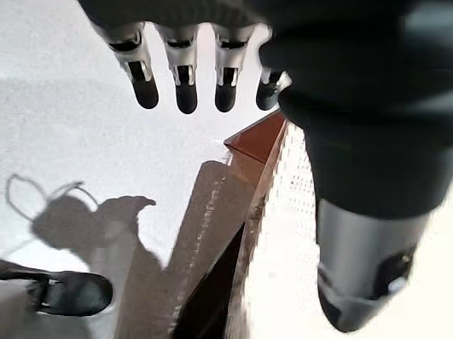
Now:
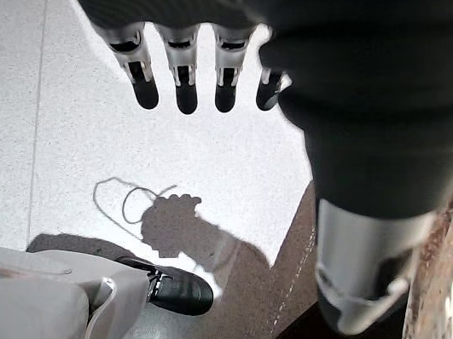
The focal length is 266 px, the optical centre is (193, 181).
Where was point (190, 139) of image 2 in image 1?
[71, 132]
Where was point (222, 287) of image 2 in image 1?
[122, 280]
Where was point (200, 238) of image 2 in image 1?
[94, 234]
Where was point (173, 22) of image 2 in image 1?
on the gripper
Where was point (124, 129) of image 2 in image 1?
out of view
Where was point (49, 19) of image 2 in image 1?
out of view
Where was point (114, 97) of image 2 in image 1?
out of view
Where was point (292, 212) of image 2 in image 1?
[184, 193]
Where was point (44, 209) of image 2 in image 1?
out of view
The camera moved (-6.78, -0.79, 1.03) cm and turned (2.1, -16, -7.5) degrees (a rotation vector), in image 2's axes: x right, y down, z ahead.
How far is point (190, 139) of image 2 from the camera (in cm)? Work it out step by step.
Match in image 1: (71, 132)
Lens distortion: small
Corrected for the turn = (71, 132) rotated by (-2.1, 16, 7.5) degrees = (159, 136)
Disparity in x = 159 - 190 = -31 px
Pixels from centre = 159 - 193 = -34 px
Depth = (focal length × move right - pixels from centre × move ahead) / disparity = (266 × (-6.78) - (-34) × 1.03) / (-31) = (-1803.48 - (-35.02)) / (-31) = -1768.46 / (-31) = 57.0 cm
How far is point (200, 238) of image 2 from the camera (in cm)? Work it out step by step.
Match in image 1: (94, 234)
Lens distortion: small
Corrected for the turn = (94, 234) rotated by (-2.1, 16, 7.5) degrees = (166, 233)
Disparity in x = 166 - 200 = -34 px
Pixels from centre = 166 - 193 = -27 px
Depth = (focal length × move right - pixels from centre × move ahead) / disparity = (266 × (-6.78) - (-27) × 1.03) / (-34) = (-1803.48 - (-27.81)) / (-34) = -1775.67 / (-34) = 52.2 cm
